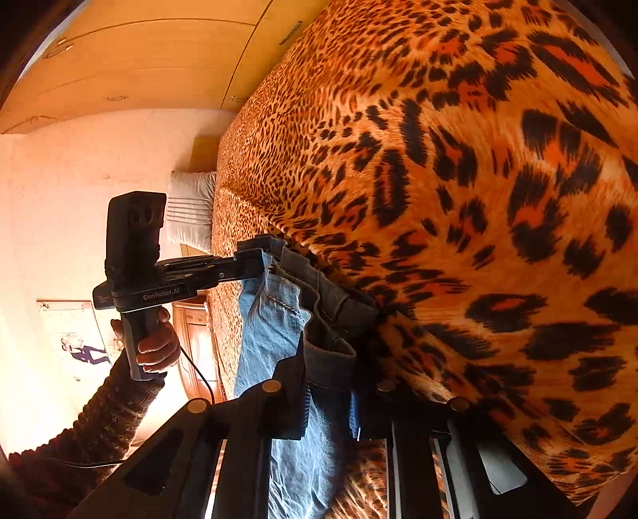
Prompt: As seen in the photo, which lies farther from the camera: the surface at (200, 243) or the surface at (432, 378)?
Response: The surface at (200, 243).

Prompt: Pick the farther one: the white pillow at (189, 207) or the surface at (202, 357).
Response: The surface at (202, 357).

Prompt: How far away from the viewer does the surface at (389, 222) sit? Roughly is fine.
Response: 4 inches.

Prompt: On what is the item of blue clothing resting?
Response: On the leopard-print fabric.

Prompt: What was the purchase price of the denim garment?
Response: The photo does not show what the denim garment cost, so its price cannot be determined.

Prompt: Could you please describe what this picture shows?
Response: In a sideways view of a room, a person's hand holds a black gripper device that grasps a blue denim garment on a surface covered in leopard-print fabric, while the black jaws of another gripper appear at the bottom edge.

